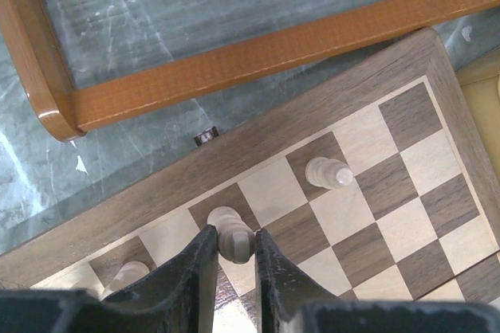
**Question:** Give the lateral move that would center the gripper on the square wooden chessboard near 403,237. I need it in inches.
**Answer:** It comes to 3.8 in right.

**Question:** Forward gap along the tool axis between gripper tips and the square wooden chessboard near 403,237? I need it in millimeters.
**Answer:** About 31 mm along the axis.

